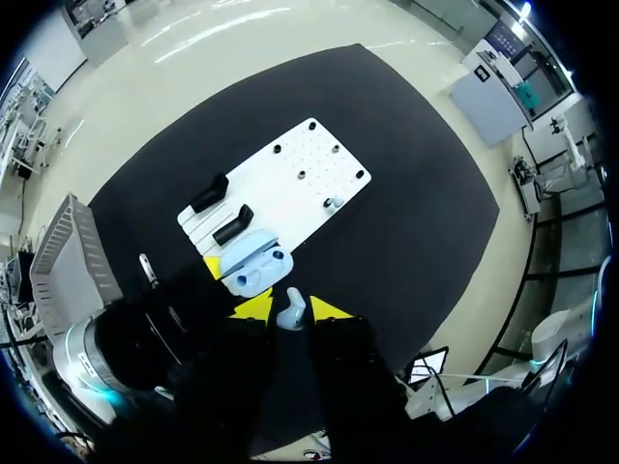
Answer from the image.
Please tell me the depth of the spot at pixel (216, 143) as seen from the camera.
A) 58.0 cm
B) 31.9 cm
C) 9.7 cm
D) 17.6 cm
B
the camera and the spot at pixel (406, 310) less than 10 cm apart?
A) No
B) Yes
A
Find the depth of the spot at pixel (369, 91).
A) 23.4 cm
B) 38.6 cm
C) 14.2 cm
B
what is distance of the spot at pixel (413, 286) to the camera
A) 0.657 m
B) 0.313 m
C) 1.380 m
B
